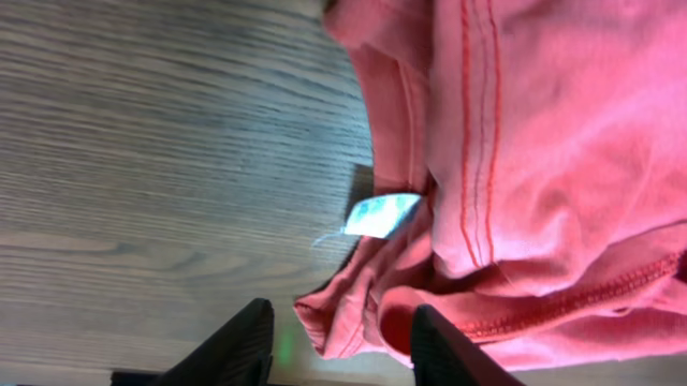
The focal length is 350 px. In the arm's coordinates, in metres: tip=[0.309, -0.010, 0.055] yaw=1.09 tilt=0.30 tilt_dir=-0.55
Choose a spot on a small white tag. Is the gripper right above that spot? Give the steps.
Small white tag: at (380, 212)
Where the gripper would land: (346, 168)
Gap right in the image ≈ 0.015 m
Gap up in the image ≈ -0.023 m
Image right, in the arm's axes = (cos(yaw), sin(yaw)) = (cos(1.09), sin(1.09)) = (0.462, 0.887)
Image up, in the arm's axes = (-sin(yaw), cos(yaw)) = (-0.887, 0.462)
Move = gap right × image right + gap up × image up = 0.015 × (0.462, 0.887) + (-0.023) × (-0.887, 0.462) = (0.027, 0.003) m
New position = tip + move = (0.309, -0.010) + (0.027, 0.003) = (0.336, -0.007) m
Length of the move = √(0.027² + 0.003²) = 0.027 m
Lined up (within 0.02 m)? 0.027 ≥ 0.02, so no
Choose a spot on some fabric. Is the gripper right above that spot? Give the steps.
Fabric: at (526, 90)
Where the gripper would land: (346, 168)
Gap right in the image ≈ 0.054 m
Gap up in the image ≈ 0.042 m
Image right, in the arm's axes = (cos(yaw), sin(yaw)) = (cos(1.09), sin(1.09)) = (0.462, 0.887)
Image up, in the arm's axes = (-sin(yaw), cos(yaw)) = (-0.887, 0.462)
Move = gap right × image right + gap up × image up = 0.054 × (0.462, 0.887) + 0.042 × (-0.887, 0.462) = (-0.012, 0.067) m
New position = tip + move = (0.309, -0.010) + (-0.012, 0.067) = (0.297, 0.057) m
Length of the move = √((-0.012)² + 0.067²) = 0.068 m
Lined up (within 0.02 m)? 0.068 ≥ 0.02, so no
